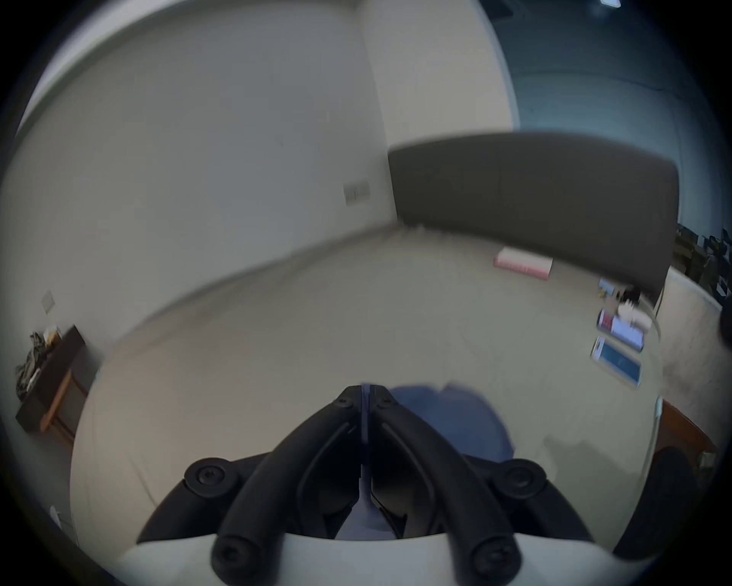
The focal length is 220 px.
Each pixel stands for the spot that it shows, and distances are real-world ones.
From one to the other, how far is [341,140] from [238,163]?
0.589 metres

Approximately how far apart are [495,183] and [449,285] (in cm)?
53.5

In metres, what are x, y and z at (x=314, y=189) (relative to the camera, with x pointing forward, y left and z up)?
(1.081, 0.283, 0.570)

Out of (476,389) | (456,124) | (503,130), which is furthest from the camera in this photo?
(456,124)

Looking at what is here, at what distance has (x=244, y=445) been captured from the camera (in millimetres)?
277

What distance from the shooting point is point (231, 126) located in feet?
2.335

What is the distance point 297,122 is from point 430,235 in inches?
36.85

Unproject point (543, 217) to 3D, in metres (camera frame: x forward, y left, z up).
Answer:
(0.609, -0.671, 0.289)

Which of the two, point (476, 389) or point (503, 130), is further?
point (503, 130)

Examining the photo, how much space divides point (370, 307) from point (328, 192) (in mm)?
846

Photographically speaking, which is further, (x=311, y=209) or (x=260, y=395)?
(x=311, y=209)

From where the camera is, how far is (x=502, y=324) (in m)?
0.434

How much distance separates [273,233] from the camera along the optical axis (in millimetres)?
1049

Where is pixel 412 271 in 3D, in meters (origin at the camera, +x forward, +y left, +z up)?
(0.735, -0.159, 0.078)

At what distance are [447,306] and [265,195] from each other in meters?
0.992

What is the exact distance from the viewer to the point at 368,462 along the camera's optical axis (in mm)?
85

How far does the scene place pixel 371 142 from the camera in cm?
113.3

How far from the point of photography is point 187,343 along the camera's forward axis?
55.8 cm

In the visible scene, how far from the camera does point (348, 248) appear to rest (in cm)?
104.1

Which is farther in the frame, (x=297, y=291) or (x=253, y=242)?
(x=253, y=242)

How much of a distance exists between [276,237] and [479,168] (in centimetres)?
104.2

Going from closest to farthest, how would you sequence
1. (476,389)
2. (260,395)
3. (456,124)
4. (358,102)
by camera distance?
(476,389) < (260,395) < (456,124) < (358,102)

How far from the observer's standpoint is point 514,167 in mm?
616
